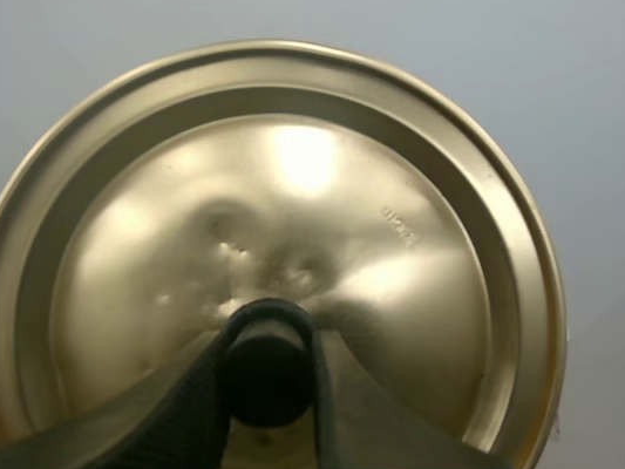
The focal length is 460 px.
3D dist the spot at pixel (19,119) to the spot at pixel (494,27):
14.6 inches
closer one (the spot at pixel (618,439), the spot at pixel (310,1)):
the spot at pixel (310,1)
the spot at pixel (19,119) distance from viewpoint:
14.0 inches
